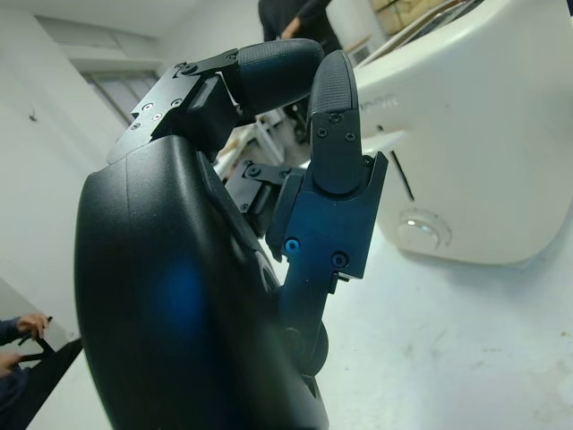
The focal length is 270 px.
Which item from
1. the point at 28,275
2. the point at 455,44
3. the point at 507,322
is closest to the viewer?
the point at 455,44

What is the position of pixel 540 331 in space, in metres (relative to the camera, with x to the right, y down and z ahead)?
(0.156, 0.074, 0.155)

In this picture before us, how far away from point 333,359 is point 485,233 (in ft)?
0.477

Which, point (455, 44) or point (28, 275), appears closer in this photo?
point (455, 44)

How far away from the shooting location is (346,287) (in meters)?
0.266

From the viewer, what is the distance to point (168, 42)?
126.65 inches

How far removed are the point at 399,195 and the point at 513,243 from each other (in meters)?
0.077

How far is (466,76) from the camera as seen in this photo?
12.9 cm

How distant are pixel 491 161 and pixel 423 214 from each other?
57mm

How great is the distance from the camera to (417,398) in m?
0.163

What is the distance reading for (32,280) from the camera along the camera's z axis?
1.251 metres

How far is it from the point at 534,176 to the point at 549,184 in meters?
0.020

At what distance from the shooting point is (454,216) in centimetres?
18.1

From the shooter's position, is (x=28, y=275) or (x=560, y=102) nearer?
(x=560, y=102)

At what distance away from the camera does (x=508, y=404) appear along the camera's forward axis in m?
0.137

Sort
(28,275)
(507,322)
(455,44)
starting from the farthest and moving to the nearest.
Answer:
1. (28,275)
2. (507,322)
3. (455,44)

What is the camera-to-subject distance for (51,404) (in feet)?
1.364

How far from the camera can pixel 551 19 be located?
0.126 meters

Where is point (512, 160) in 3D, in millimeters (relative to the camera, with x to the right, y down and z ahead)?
(131, -27, 148)

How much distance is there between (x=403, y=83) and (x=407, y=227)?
0.344 feet

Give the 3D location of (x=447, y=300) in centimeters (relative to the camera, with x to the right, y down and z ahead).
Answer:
(12.7, 7.0, 20.1)

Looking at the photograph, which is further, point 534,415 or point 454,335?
point 454,335

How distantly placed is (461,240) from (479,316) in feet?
0.171
